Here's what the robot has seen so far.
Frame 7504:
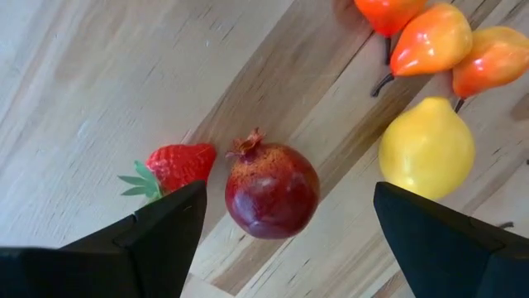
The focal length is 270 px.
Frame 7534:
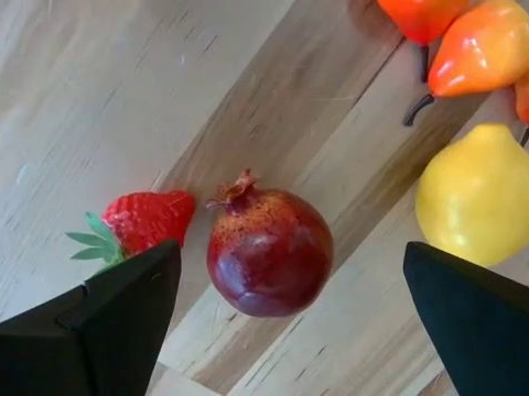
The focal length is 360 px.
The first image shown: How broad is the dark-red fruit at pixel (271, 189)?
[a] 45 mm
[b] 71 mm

[a]

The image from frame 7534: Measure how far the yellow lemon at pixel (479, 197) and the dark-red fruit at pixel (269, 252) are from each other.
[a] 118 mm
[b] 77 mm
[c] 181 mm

[b]

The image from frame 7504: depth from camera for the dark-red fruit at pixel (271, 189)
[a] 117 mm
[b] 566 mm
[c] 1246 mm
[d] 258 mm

[a]

